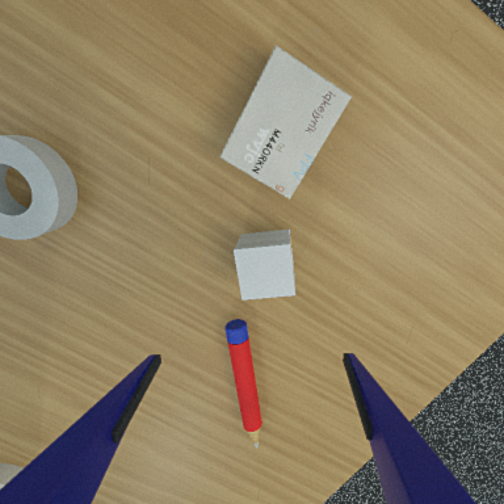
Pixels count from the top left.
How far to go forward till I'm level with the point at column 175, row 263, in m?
That'd be 0.109 m.
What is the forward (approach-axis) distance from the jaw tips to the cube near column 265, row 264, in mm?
Roughly 72 mm ahead of the tips.
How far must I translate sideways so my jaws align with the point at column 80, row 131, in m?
Best guess: 0.114 m left.
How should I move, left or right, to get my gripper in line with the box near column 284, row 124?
Right, that's it.
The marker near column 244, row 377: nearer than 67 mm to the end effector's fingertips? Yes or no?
no
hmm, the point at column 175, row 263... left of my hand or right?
The answer is left.
